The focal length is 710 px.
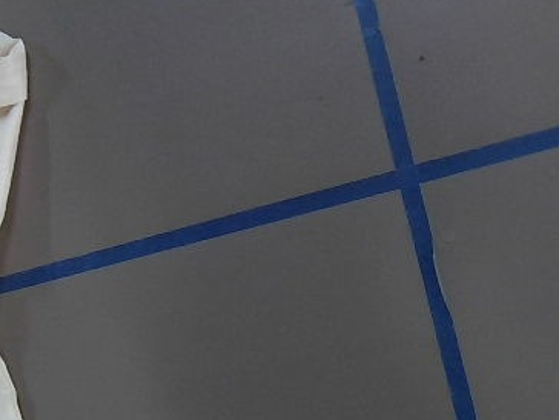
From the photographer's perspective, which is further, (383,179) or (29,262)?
(29,262)

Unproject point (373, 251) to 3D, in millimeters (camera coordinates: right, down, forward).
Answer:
(49, 22, 375)

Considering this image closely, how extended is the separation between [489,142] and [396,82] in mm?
56

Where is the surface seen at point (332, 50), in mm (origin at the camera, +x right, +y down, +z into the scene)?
(28, -84, 384)

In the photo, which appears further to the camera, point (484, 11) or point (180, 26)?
point (180, 26)

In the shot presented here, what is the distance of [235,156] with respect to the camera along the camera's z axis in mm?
389

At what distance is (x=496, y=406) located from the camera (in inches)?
14.18

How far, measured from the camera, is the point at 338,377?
374 millimetres

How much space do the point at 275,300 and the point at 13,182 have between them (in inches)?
6.64

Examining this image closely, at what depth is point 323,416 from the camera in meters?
0.374

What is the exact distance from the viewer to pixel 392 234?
0.374 m

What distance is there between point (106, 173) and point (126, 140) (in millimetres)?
21

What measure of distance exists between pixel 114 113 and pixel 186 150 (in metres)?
0.048

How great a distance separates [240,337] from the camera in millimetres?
384

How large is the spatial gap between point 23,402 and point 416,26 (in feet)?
0.990

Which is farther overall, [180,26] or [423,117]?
[180,26]

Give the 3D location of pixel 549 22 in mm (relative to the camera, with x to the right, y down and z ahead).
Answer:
(133, -93, 367)

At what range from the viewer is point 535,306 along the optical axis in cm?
36.0

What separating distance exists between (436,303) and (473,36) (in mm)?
137

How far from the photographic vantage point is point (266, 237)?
0.384 meters

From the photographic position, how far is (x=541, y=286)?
36.0 centimetres
